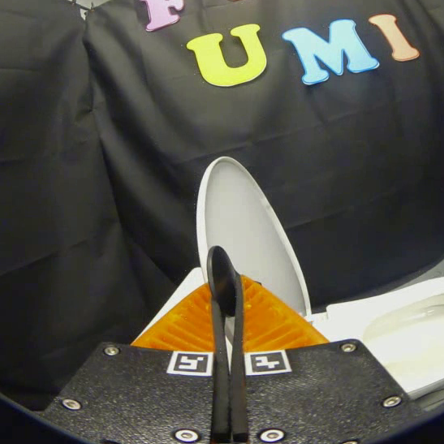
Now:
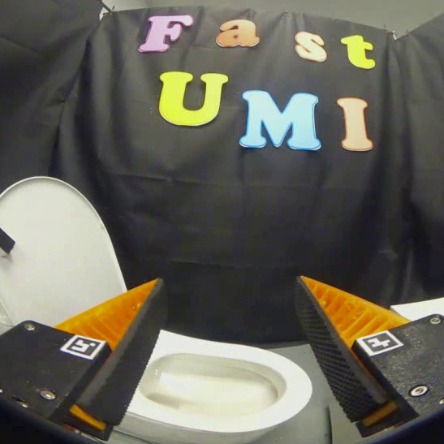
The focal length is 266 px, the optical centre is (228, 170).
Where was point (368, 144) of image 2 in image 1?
[414, 51]
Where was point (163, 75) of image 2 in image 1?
[190, 44]
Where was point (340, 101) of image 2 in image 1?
[372, 20]
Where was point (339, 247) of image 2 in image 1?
[433, 159]
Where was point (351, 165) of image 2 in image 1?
[408, 75]
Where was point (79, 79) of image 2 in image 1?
[97, 81]
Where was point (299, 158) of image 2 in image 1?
[364, 80]
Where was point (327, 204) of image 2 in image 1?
[408, 121]
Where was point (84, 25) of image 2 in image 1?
[71, 29]
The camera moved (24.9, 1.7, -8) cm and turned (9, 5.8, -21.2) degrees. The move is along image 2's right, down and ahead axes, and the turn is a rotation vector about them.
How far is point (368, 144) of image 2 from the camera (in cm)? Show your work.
Match in image 1: (414, 51)
Lens distortion: too large to triangulate
Depth: about 115.4 cm
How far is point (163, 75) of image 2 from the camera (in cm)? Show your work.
Match in image 1: (190, 44)
Lens distortion: too large to triangulate
Depth: about 120.6 cm
